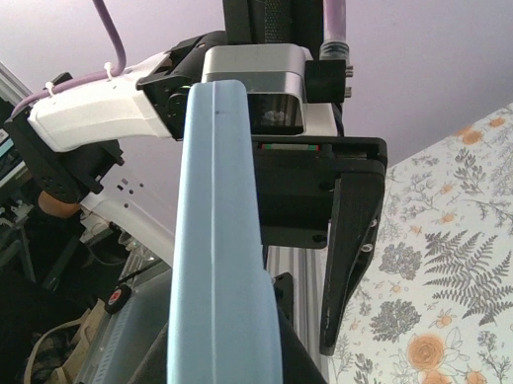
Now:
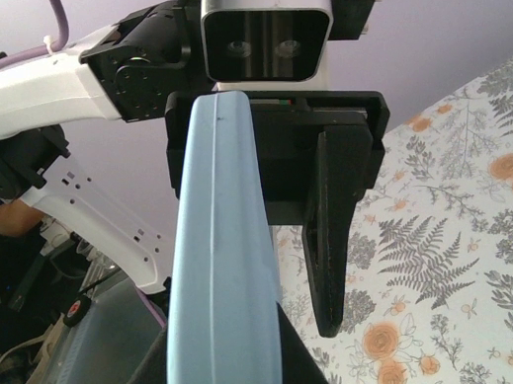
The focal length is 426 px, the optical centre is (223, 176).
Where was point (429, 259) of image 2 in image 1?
[477, 275]
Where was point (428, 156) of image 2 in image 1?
[478, 170]
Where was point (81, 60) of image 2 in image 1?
moved
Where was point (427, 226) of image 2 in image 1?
[476, 242]
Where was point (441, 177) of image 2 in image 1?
[491, 192]
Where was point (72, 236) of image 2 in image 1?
[111, 226]
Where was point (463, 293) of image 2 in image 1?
[512, 312]
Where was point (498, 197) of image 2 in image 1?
out of view
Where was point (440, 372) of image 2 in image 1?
out of view
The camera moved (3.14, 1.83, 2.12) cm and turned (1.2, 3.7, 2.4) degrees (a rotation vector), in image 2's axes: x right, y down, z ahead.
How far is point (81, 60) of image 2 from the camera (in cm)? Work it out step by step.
In image 1: it moved, so can't triangulate
Estimated depth ≈ 29.6 cm
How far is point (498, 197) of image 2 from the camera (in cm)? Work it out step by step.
In image 1: out of view, so can't triangulate
Estimated depth ≈ 46.8 cm
